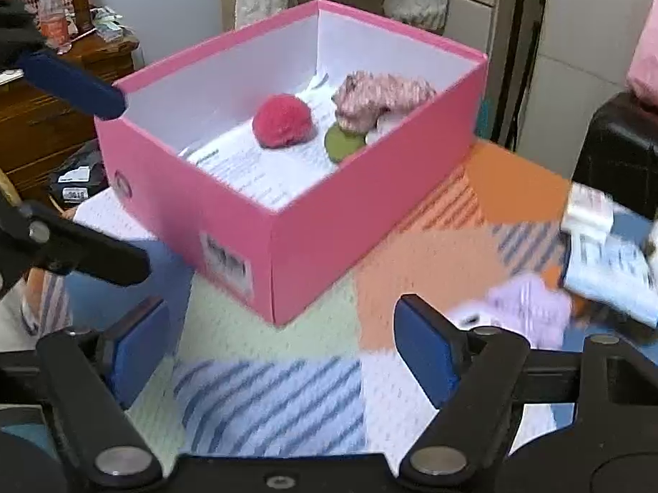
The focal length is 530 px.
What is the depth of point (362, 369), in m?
0.327
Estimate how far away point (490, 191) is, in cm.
46.4
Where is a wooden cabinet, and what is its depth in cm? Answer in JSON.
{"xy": [30, 120], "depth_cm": 109.9}
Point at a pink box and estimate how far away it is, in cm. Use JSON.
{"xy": [287, 236], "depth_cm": 30.6}
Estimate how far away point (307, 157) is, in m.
0.501
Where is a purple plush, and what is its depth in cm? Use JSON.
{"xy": [529, 299], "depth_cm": 31.1}
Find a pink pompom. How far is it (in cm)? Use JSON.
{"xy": [283, 120], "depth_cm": 50.1}
